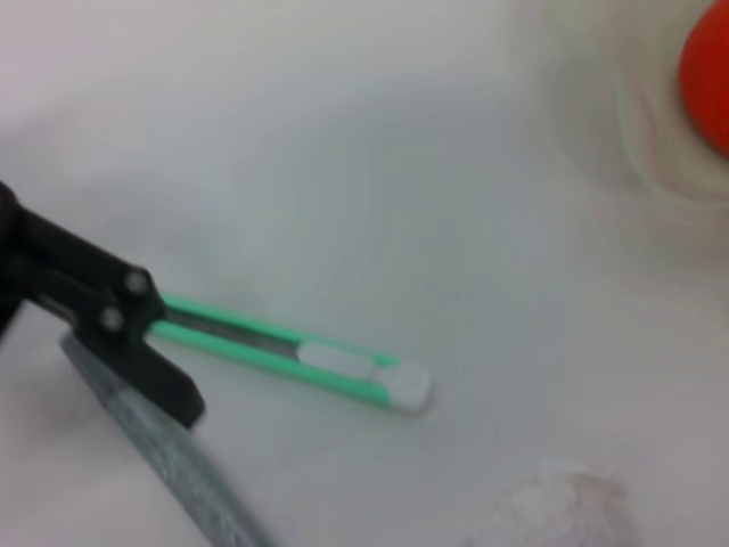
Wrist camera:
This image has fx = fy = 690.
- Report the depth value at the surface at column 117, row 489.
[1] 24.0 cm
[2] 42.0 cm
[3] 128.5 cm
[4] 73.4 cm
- [1] 24.0 cm
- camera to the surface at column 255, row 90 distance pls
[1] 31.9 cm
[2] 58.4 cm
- [1] 31.9 cm
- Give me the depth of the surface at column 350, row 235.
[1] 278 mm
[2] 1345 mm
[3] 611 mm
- [1] 278 mm
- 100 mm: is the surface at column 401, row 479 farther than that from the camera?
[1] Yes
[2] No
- [1] Yes
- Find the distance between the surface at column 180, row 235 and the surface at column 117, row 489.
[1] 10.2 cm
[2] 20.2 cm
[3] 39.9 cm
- [1] 10.2 cm
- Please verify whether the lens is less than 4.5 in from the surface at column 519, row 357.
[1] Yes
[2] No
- [2] No
